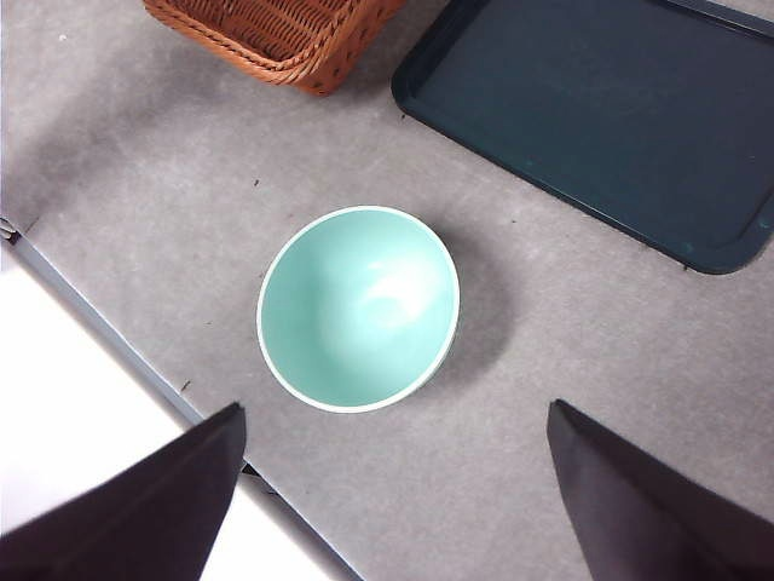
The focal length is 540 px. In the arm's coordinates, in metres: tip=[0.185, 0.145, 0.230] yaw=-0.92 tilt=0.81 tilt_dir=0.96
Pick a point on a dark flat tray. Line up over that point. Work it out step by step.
Dark flat tray: pixel (605, 115)
Where the gripper would land: (506, 476)
Offset right in the image ≈ 0.080 m
Offset up in the image ≈ 0.221 m
Image right, in the arm's axes = (cos(yaw), sin(yaw)) = (cos(-0.92), sin(-0.92)) = (0.606, -0.796)
Image up, in the arm's axes = (-sin(yaw), cos(yaw)) = (0.796, 0.606)
Move = offset right × image right + offset up × image up = 0.080 × (0.606, -0.796) + 0.221 × (0.796, 0.606) = (0.224, 0.070) m
Goal = tip + move = (0.185, 0.145) + (0.224, 0.070) = (0.409, 0.215) m
Length of the move = √(0.224² + 0.070²) = 0.235 m
Already lined up (within 0.02 m)? 0.235 ≥ 0.02, so no
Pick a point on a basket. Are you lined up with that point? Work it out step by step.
Basket: pixel (272, 36)
Where the gripper would land: (506, 476)
Offset right in the image ≈ -0.164 m
Offset up in the image ≈ 0.342 m
Image right, in the arm's axes = (cos(yaw), sin(yaw)) = (cos(-0.92), sin(-0.92)) = (0.606, -0.796)
Image up, in the arm's axes = (-sin(yaw), cos(yaw)) = (0.796, 0.606)
Move = offset right × image right + offset up × image up = -0.164 × (0.606, -0.796) + 0.342 × (0.796, 0.606) = (0.173, 0.338) m
Goal = tip + move = (0.185, 0.145) + (0.173, 0.338) = (0.358, 0.483) m
Length of the move = √(0.173² + 0.338²) = 0.380 m
Lined up (within 0.02 m)? 0.380 ≥ 0.02, so no
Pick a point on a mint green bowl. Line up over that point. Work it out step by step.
Mint green bowl: pixel (359, 309)
Where the gripper would land: (506, 476)
Offset right in the image ≈ -0.087 m
Offset up in the image ≈ 0.104 m
Image right, in the arm's axes = (cos(yaw), sin(yaw)) = (cos(-0.92), sin(-0.92)) = (0.606, -0.796)
Image up, in the arm's axes = (-sin(yaw), cos(yaw)) = (0.796, 0.606)
Move = offset right × image right + offset up × image up = -0.087 × (0.606, -0.796) + 0.104 × (0.796, 0.606) = (0.030, 0.132) m
Goal = tip + move = (0.185, 0.145) + (0.030, 0.132) = (0.215, 0.277) m
Length of the move = √(0.030² + 0.132²) = 0.135 m
Already lined up (within 0.02 m)? 0.135 ≥ 0.02, so no
